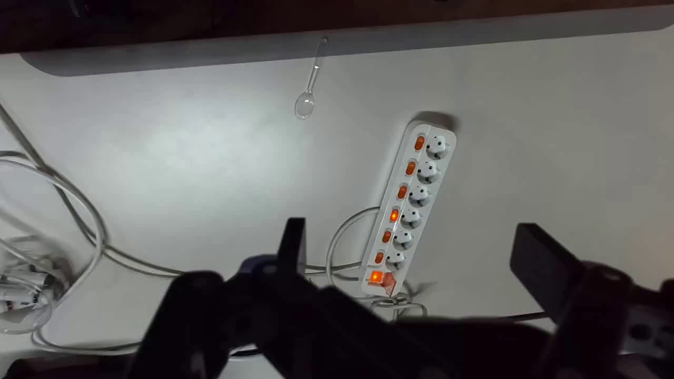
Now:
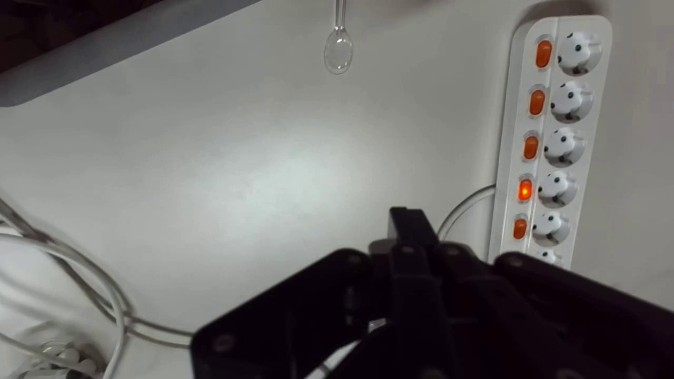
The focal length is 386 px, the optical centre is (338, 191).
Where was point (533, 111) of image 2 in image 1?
[407, 172]
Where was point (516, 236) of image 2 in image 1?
[383, 240]
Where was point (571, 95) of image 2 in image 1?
[430, 167]
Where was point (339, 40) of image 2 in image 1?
[307, 100]
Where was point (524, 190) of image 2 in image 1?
[393, 215]
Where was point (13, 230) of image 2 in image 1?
[30, 163]
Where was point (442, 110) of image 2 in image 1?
[358, 155]
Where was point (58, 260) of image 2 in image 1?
[59, 191]
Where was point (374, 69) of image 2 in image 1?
[323, 121]
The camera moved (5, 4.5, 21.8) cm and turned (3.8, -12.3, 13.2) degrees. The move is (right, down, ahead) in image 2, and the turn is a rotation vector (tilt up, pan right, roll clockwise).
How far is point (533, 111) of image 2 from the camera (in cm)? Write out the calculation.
Match in image 1: (407, 172)
Lens distortion: small
Without the rotation = (407, 172) rotated by (-3.8, 12.3, -13.2) degrees = (493, 171)
Disparity in y = 171 − 111 = 60 px
Pixels from centre = 171 − 191 = -20 px
Depth = (focal length × move down − pixels from centre × move ahead) ÷ disparity = (386 × 4.5 − (-20) × 21.8) ÷ 60 = (1737 − (-436)) ÷ 60 = 2173 ÷ 60 = 36.2 cm
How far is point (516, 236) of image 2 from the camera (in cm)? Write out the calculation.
Match in image 1: (383, 240)
Lens distortion: small
Without the rotation = (383, 240) rotated by (-3.8, 12.3, -13.2) degrees = (485, 247)
Disparity in x = 485 − 516 = -31 px
Pixels from centre = 485 − 338 = 147 px
Depth = (focal length × move right − pixels from centre × move ahead) ÷ disparity = (386 × 5 − 147 × 21.8) ÷ (-31) = (1930 − 3204.6) ÷ (-31) = -1274.6 ÷ (-31) = 41.1 cm
